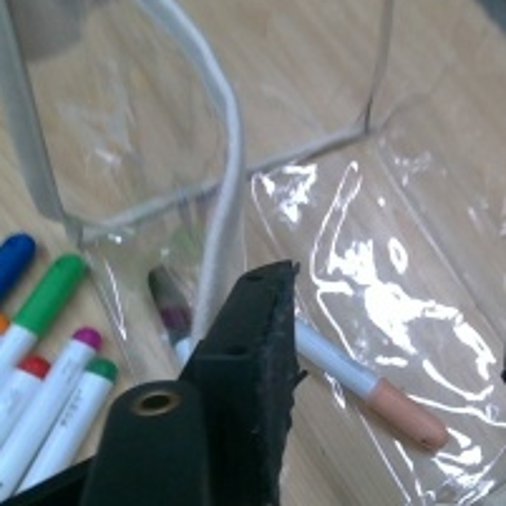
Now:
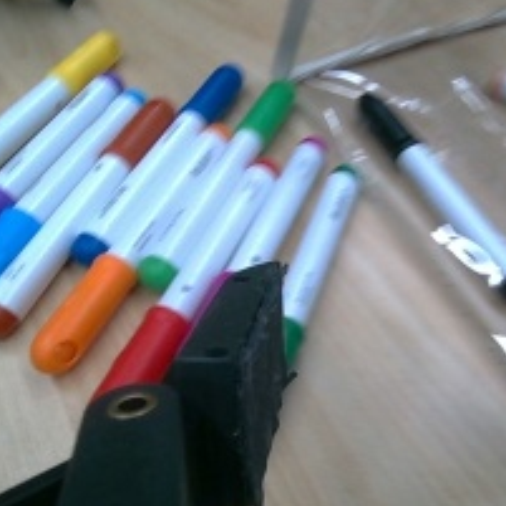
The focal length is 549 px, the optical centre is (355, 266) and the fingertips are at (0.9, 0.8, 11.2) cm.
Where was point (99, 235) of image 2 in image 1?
out of view
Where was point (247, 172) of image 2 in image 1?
[12, 376]
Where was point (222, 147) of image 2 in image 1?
out of view
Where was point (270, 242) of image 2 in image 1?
[13, 463]
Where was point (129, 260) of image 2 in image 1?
out of view
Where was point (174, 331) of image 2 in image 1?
out of view
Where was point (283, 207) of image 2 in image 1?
[34, 421]
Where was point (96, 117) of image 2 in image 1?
out of view
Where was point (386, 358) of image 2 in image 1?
out of view
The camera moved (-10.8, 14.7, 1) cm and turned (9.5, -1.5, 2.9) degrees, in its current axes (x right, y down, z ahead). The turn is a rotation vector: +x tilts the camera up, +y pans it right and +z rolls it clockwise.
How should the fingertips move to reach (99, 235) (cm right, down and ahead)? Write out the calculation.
In image 1: out of view, so can't triangulate
Depth by eye ≈ 21.5 cm
Right of the camera = (x − centre x) × depth ÷ focal length = (99 − 355) × 21.5 ÷ 549 = -10.0 cm
Down from the camera = (y − centre y) × depth ÷ focal length = (235 − 266) × 21.5 ÷ 549 = -1.2 cm
From the fingertips = (right, down, depth) − fingertips = (-10.0, -1.2, 21.5) − (0.9, 0.8, 11.2) = (-10.9, -2.0, 10.3) cm
Is that point where the fingertips would close? no
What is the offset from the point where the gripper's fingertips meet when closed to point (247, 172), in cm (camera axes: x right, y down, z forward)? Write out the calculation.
In image 1: (12, 376)
Lens distortion: small
With the camera's turn undone = (12, 376) rotated by (-9.5, 1.5, -2.9) degrees = (23, 490)
Shift in y = 490 − 172 = 318 px
Pixels from centre = 490 − 266 = 224 px
Depth = (focal length × move down − pixels from centre × move ahead) ÷ shift = (549 × 14.7 − 224 × 1) ÷ 318 = (8070.3 − 224) ÷ 318 = 7846.3 ÷ 318 = 24.7 cm
Right of the camera = (x − centre x) × depth ÷ focal length = (247 − 355) × 24.7 ÷ 549 = -4.9 cm
Down from the camera = (y − centre y) × depth ÷ focal length = (172 − 266) × 24.7 ÷ 549 = -4.2 cm
From the fingertips = (right, down, depth) − fingertips = (-4.9, -4.2, 24.7) − (0.9, 0.8, 11.2) = (-5.8, -5.0, 13.5) cm
Is that point where the fingertips would close? no
